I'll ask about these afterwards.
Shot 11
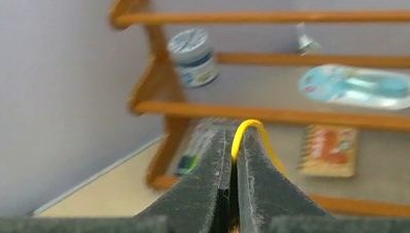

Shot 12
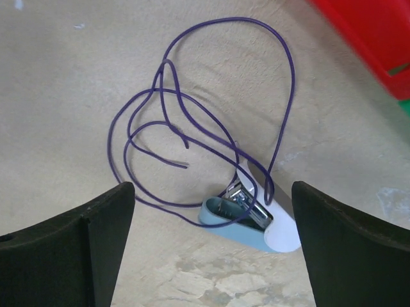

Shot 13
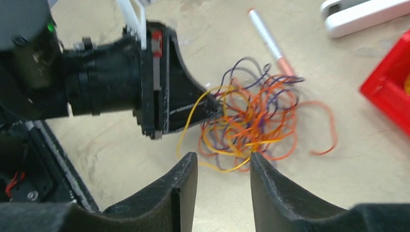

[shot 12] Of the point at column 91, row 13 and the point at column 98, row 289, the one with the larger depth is the point at column 91, row 13.
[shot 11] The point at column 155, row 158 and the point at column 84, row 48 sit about 21.9 cm from each other.
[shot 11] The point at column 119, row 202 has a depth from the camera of 79.6 cm.
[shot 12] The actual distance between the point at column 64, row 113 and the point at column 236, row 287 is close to 19.6 cm.
